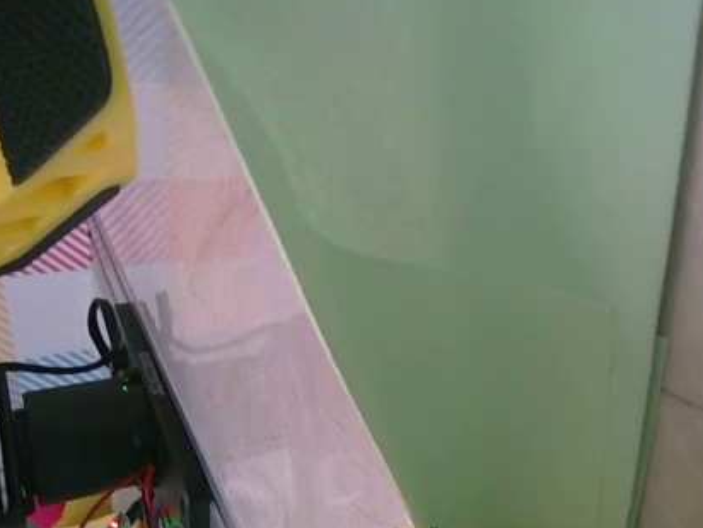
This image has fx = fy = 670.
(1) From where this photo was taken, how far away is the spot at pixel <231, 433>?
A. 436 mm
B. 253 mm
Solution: B
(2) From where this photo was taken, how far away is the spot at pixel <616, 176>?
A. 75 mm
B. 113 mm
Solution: A
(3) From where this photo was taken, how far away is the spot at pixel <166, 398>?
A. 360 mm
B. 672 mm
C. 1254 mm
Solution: A
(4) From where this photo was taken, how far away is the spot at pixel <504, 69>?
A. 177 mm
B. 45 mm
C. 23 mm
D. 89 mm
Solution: D
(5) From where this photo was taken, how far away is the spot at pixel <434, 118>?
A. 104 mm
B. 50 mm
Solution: A
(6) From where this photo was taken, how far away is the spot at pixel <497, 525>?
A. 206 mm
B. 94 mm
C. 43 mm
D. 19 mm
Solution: B
